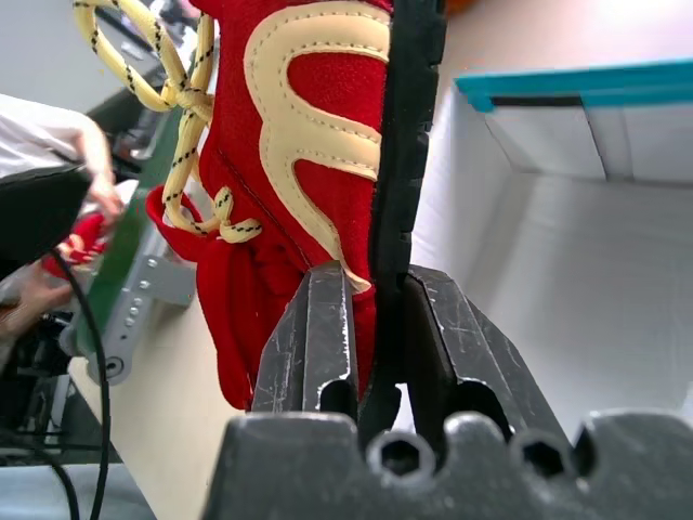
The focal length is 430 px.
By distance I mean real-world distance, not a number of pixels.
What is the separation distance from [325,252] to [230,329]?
0.152 feet

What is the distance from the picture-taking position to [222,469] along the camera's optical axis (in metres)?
0.046

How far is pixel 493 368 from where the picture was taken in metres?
0.063

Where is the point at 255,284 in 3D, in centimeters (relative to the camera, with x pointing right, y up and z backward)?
(-2.4, -0.7, -12.1)

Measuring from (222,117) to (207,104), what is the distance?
12mm

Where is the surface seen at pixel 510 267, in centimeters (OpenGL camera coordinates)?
(11.0, -0.5, -27.7)

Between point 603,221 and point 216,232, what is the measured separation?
231mm

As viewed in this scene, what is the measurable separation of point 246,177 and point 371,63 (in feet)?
0.167

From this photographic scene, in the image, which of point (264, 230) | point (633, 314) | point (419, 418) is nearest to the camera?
point (419, 418)

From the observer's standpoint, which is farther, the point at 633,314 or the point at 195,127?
the point at 633,314

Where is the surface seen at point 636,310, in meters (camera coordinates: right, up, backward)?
(0.160, -0.028, -0.230)

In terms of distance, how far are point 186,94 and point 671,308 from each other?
0.817 ft

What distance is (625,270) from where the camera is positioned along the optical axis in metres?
0.240

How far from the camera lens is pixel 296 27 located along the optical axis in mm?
76

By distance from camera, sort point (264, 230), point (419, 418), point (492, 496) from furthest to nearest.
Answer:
point (264, 230)
point (419, 418)
point (492, 496)

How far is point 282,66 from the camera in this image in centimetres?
7.8

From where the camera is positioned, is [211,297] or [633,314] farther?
[633,314]

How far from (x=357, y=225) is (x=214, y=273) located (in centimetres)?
5.3

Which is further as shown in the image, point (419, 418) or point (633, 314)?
point (633, 314)

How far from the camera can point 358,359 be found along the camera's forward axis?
0.288 ft

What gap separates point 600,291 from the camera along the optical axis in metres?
0.243

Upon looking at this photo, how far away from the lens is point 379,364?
0.294 feet

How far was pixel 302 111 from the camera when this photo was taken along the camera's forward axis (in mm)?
80
